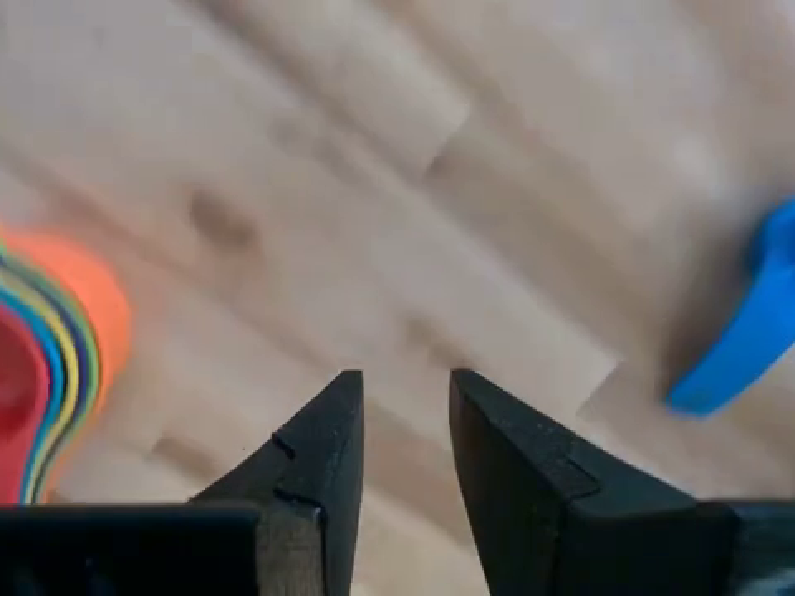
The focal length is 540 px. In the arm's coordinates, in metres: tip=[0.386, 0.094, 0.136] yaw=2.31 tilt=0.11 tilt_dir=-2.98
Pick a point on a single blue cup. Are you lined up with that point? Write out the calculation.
Single blue cup: at (787, 290)
Where the gripper would land: (367, 256)
Offset right in the picture ~ 0.203 m
Offset up in the picture ~ -0.017 m
Picture right, in the arm's axes = (cos(yaw), sin(yaw)) = (cos(2.31), sin(2.31)) = (-0.674, 0.739)
Picture up, in the arm's axes = (-sin(yaw), cos(yaw)) = (-0.739, -0.674)
Move = offset right * picture right + offset up * picture up = 0.203 * (-0.674, 0.739) + (-0.017) * (-0.739, -0.674) = (-0.124, 0.161) m
Target = tip + move = (0.386, 0.094) + (-0.124, 0.161) = (0.262, 0.255) m
Length of the move = sqrt((-0.124)**2 + 0.161**2) = 0.203 m
Lined up (within 0.02 m)? 0.203 >= 0.02, so no
